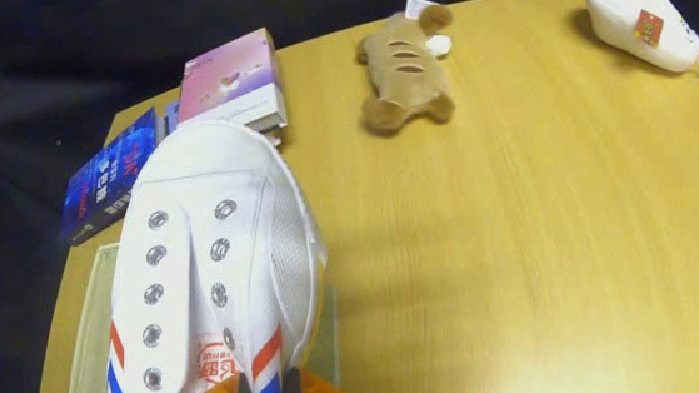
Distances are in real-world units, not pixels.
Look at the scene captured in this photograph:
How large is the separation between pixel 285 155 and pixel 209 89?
16.6cm

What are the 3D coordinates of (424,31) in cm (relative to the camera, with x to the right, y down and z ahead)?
(12.3, -28.4, 57.5)

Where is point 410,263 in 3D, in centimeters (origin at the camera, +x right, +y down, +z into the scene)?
(6.7, 8.1, 43.0)

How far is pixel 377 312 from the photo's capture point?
40.9 cm

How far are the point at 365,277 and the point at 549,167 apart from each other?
0.259 meters

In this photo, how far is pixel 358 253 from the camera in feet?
1.501

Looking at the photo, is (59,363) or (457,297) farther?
(59,363)

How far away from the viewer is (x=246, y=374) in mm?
122

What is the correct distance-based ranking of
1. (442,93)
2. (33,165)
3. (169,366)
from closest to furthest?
(169,366)
(442,93)
(33,165)

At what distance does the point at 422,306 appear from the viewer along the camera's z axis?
1.302 ft

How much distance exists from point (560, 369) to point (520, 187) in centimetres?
23.0

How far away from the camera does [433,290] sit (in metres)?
0.402

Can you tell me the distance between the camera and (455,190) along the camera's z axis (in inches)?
18.32

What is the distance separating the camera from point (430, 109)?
1.689 ft

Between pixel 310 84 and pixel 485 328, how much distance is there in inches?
20.44

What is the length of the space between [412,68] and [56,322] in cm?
70.9

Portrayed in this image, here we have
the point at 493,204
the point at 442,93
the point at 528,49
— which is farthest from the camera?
the point at 528,49

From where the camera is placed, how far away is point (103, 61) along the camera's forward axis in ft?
2.430

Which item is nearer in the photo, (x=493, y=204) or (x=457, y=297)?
(x=457, y=297)

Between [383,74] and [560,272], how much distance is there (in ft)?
1.163

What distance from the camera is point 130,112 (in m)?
0.849

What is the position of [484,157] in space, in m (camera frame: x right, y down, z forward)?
(0.165, -0.055, 0.479)

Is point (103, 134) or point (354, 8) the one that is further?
point (103, 134)
